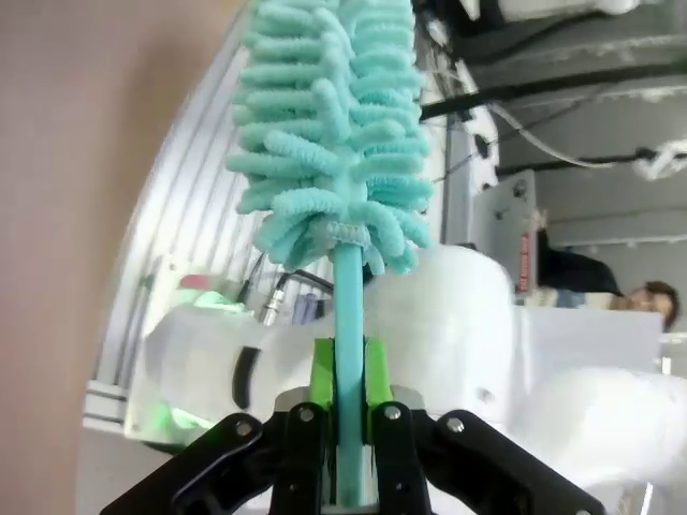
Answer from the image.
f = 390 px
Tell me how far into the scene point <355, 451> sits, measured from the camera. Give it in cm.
From where the picture was taken, point <355, 451> is about 12.2 centimeters away.

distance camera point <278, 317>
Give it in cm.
From the viewpoint of this photo, point <278, 317> is 58.5 centimeters away.

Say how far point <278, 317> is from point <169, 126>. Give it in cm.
Taking depth into account, point <278, 317> and point <169, 126> are 33.9 centimeters apart.

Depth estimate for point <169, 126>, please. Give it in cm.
From where the picture was taken, point <169, 126> is about 33.0 centimeters away.

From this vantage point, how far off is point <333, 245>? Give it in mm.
From the viewpoint of this photo, point <333, 245> is 126 millimeters away.

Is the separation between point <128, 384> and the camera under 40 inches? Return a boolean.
true

